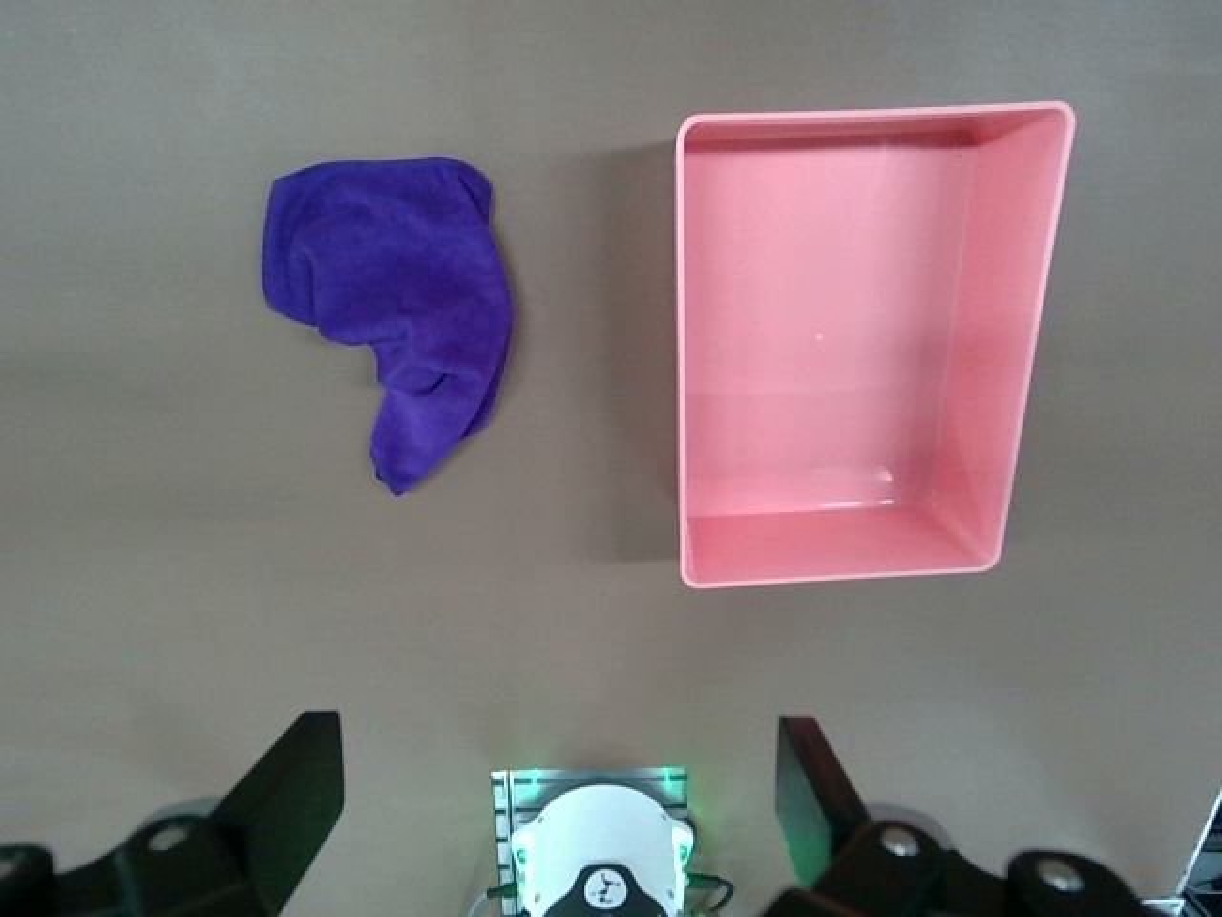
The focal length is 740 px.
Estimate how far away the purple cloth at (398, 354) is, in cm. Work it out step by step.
True size: about 24.0 cm
Edge pixels: (362, 164), (422, 479)
Size in the image = sqrt((422 - 362)^2 + (479 - 164)^2) = 321 px
Distance = focal length * true size / size in the image = 740 * 24.0 / 321 = 55.3 cm
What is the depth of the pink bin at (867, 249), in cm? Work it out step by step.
True size: about 25.2 cm
Edge pixels: (677, 346), (1032, 343)
Size in the image = sqrt((1032 - 677)^2 + (346 - 343)^2) = 355 px
Distance = focal length * true size / size in the image = 740 * 25.2 / 355 = 52.5 cm
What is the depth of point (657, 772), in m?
0.751
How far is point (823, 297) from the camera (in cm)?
57.4
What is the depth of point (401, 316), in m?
0.537
